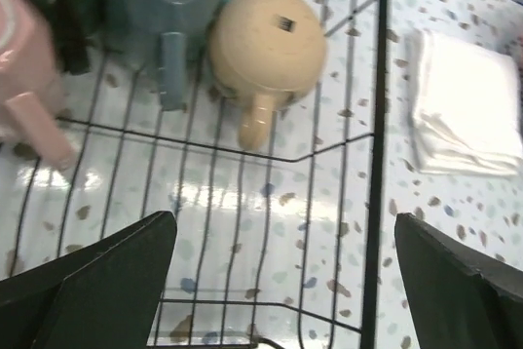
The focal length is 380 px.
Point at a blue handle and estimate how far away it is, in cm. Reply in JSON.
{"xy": [172, 66], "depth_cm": 27.4}
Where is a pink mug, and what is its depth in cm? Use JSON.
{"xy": [24, 89], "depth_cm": 21.2}
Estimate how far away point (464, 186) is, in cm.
50.4
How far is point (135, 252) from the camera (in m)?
0.11
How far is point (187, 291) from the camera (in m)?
0.33
